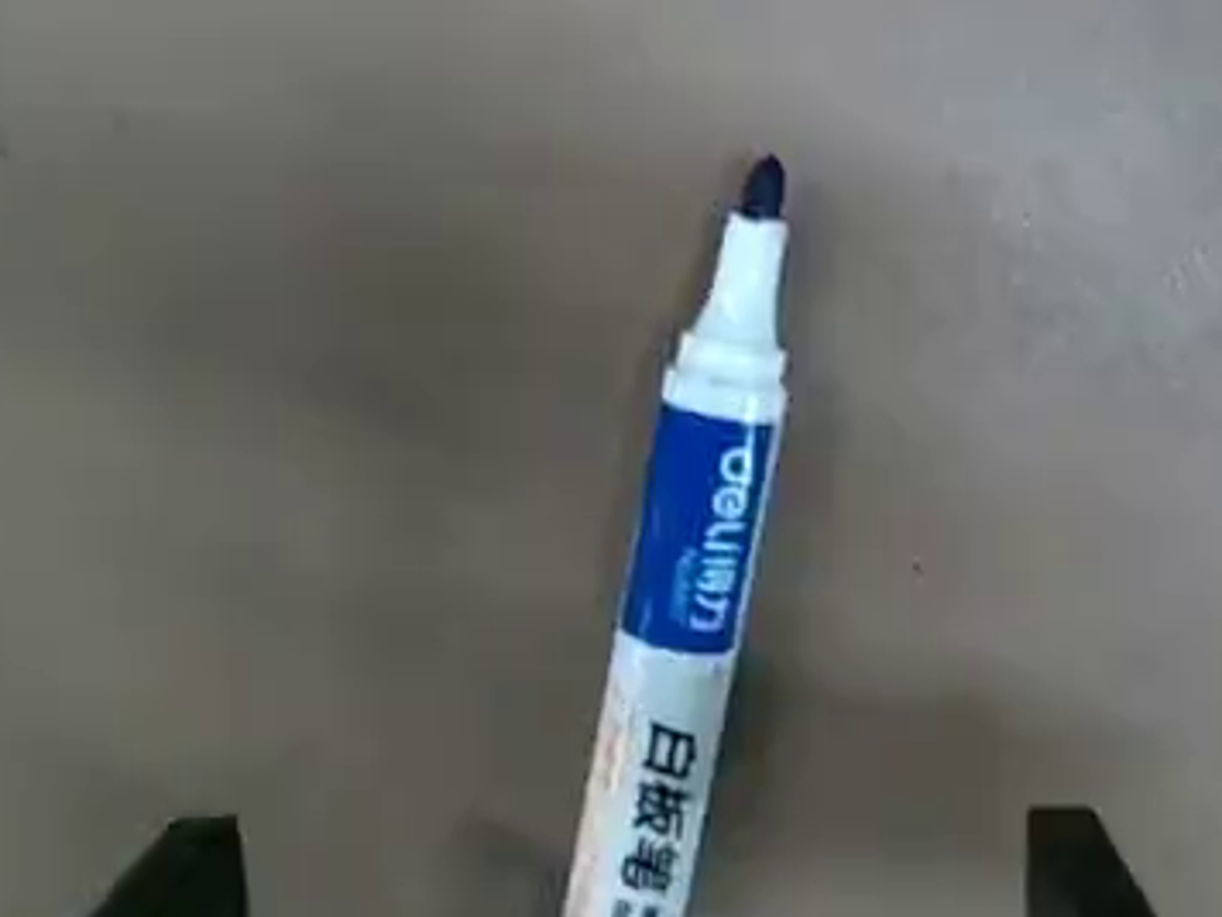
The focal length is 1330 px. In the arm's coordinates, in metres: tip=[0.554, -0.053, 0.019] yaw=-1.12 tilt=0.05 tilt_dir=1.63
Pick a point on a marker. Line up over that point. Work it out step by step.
Marker: pixel (667, 678)
Spot straight below the gripper: (652, 806)
Gap right in the image: about 0.001 m
Gap up in the image: about 0.016 m
Image right, in the arm's axes = (cos(yaw), sin(yaw)) = (cos(-1.12), sin(-1.12)) = (0.436, -0.900)
Image up, in the arm's axes = (-sin(yaw), cos(yaw)) = (0.900, 0.436)
Move = gap right * image right + gap up * image up = 0.001 * (0.436, -0.900) + 0.016 * (0.900, 0.436) = (0.015, 0.006) m
Target = tip + move = (0.554, -0.053) + (0.015, 0.006) = (0.569, -0.047) m
Length of the move = sqrt(0.015^2 + 0.006^2) = 0.016 m
Lined up already (within 0.02 m)? 0.016 < 0.02, so yes
